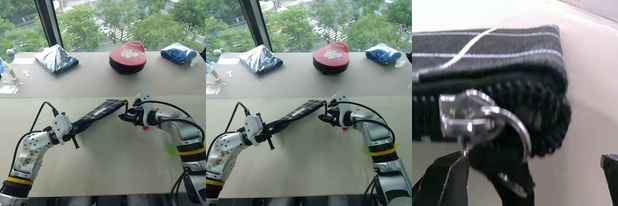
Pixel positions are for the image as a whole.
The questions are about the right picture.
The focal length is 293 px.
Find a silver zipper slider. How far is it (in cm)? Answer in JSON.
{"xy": [467, 118], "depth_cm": 8.3}
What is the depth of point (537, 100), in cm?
8.6
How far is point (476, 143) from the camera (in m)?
0.09
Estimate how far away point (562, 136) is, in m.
0.09
